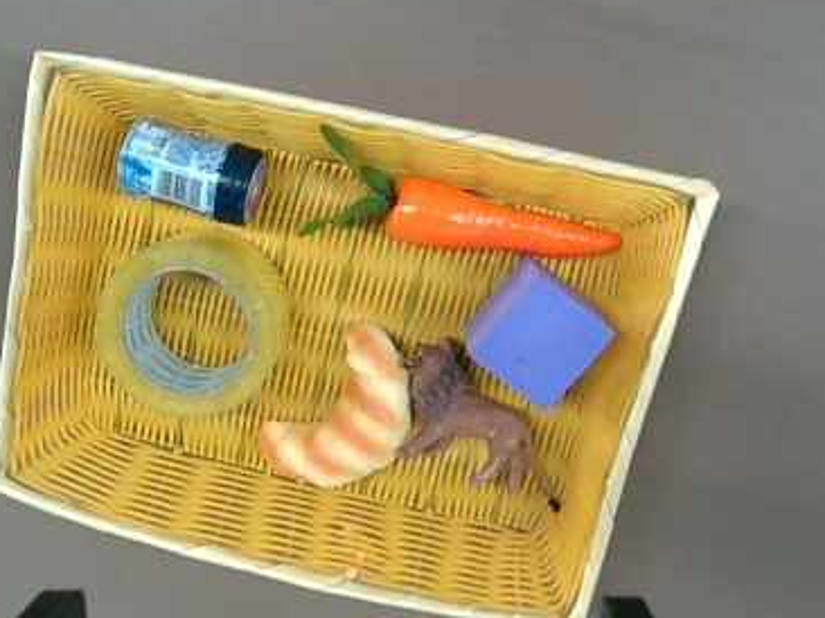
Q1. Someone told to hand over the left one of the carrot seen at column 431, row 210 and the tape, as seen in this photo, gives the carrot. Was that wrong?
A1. Yes.

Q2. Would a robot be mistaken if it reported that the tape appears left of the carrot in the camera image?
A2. No.

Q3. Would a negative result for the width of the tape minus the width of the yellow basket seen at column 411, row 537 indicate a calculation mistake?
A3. No.

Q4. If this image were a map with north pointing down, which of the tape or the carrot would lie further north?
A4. The tape.

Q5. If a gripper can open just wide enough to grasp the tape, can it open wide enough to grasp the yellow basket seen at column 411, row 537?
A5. No.

